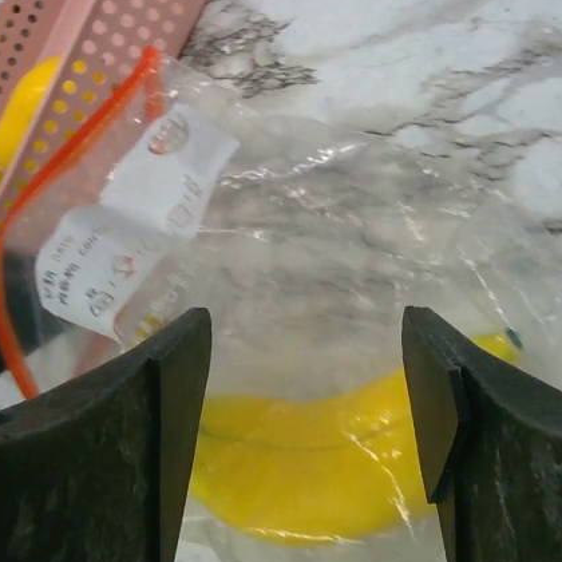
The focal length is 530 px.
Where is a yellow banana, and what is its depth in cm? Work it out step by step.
Pixel: (311, 473)
Opposite edges: (295, 401), (315, 544)
Span in pixels = sqrt((315 - 295)**2 + (544 - 401)**2) = 144 px
Actual span ~ 6.5 cm
Distance from the camera = focal length * actual span / span in pixels = 530 * 6.5 / 144 = 23.9 cm
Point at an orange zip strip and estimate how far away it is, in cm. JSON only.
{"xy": [109, 114], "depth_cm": 25.6}
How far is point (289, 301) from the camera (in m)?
0.316
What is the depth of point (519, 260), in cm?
25.7
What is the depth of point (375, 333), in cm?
28.5
